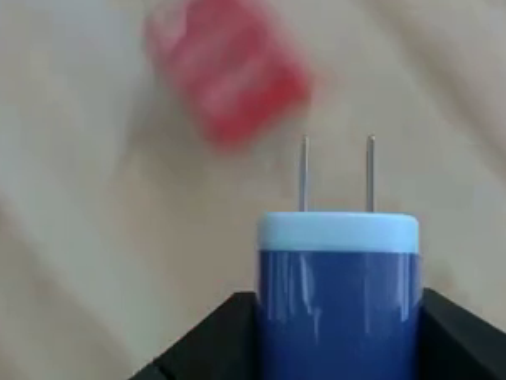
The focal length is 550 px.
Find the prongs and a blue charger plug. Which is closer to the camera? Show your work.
Prongs: at (370, 177), depth ≈ 23.4 cm
Blue charger plug: at (338, 325), depth ≈ 9.4 cm
Compare the depths: 9.4 < 23.4
Closer: blue charger plug
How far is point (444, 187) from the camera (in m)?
0.240
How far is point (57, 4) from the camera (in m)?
0.239
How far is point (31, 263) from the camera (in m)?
0.248
